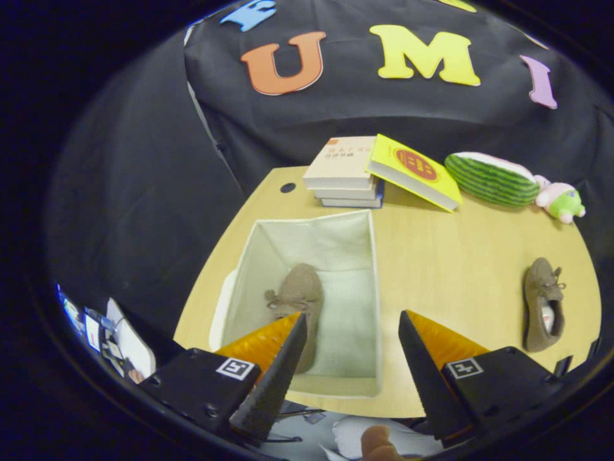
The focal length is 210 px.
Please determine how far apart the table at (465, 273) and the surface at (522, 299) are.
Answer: 16 centimeters
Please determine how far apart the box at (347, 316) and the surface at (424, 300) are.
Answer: 15 centimeters
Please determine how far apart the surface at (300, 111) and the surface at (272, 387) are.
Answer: 84 centimeters
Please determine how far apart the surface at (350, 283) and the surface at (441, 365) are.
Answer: 34 centimeters
